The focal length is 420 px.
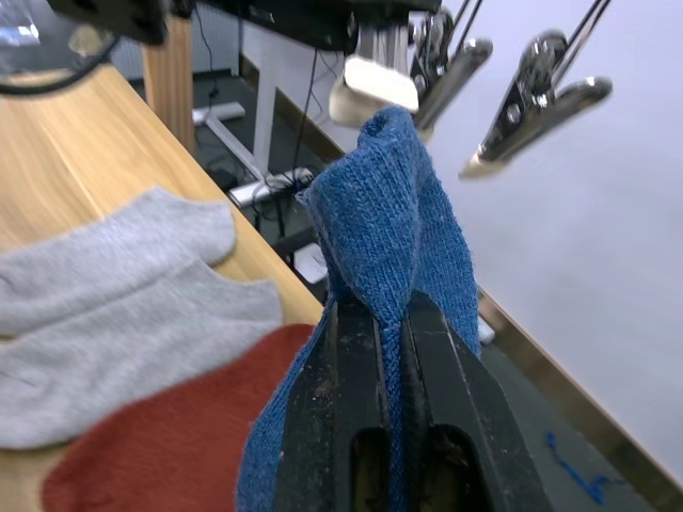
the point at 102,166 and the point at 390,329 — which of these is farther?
the point at 102,166

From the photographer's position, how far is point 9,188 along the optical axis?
0.340 metres

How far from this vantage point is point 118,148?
1.312 ft

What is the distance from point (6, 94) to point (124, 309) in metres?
0.149

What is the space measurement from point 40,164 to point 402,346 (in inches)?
16.28

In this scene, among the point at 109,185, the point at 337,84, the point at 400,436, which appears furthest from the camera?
the point at 109,185

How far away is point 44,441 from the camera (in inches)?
8.49

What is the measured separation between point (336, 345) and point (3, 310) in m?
0.283

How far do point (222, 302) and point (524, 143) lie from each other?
225 millimetres

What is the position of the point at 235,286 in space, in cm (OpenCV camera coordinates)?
(-7.9, 2.5, 31.0)

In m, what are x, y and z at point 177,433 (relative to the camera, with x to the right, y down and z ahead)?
(-0.093, 0.103, 0.235)

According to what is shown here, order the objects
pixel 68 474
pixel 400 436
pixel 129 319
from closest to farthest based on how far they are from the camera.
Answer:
pixel 400 436 → pixel 68 474 → pixel 129 319

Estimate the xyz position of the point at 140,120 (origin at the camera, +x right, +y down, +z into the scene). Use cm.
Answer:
(-21.3, -14.1, 43.7)

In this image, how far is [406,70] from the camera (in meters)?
0.142

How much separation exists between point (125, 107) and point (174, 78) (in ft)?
0.212

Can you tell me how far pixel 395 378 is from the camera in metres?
0.072

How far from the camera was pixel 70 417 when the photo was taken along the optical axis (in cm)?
22.3

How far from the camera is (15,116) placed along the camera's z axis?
1.316 ft

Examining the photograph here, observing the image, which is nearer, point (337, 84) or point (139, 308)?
point (337, 84)

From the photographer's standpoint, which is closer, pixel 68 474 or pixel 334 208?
pixel 334 208

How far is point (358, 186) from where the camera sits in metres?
0.077

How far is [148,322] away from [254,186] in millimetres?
1087

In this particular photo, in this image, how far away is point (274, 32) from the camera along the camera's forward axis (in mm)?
138
